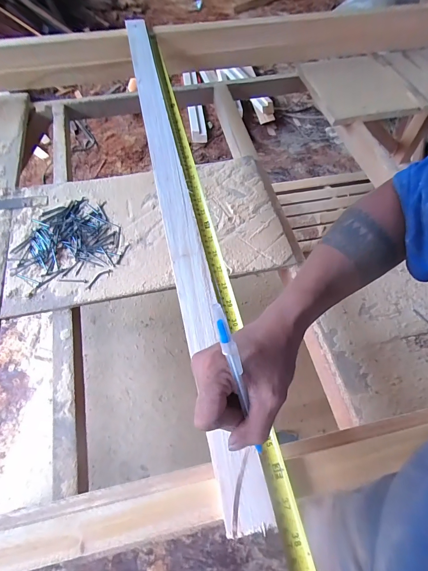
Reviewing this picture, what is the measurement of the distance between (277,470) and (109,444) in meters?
1.04

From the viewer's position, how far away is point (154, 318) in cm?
137.4

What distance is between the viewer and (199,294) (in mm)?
372

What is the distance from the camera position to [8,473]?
1083mm

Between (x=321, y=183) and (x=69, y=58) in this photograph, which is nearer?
(x=69, y=58)

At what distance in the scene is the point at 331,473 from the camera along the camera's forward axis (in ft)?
0.95

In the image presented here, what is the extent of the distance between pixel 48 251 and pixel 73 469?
1.198 ft

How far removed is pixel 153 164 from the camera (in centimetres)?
50.3

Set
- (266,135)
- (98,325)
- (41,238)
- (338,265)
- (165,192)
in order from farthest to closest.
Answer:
1. (266,135)
2. (98,325)
3. (41,238)
4. (165,192)
5. (338,265)

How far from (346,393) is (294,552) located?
0.24m

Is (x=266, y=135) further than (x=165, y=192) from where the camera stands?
Yes

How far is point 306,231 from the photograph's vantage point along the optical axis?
3.429ft

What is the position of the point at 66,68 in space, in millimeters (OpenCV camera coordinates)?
(-380, -557, 796)

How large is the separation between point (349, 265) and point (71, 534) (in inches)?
13.95

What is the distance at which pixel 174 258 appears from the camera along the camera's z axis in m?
0.40

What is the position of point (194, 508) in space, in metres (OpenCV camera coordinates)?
(-0.017, 0.201, 0.279)

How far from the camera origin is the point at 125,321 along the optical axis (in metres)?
1.39

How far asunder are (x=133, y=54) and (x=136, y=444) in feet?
3.85

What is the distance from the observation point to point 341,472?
0.954 feet

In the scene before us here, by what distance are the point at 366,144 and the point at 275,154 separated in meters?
1.24

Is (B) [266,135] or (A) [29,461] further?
(B) [266,135]

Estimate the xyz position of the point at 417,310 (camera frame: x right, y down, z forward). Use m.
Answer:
(0.351, 0.043, 0.533)

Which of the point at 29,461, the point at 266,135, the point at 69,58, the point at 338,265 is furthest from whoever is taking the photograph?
the point at 266,135
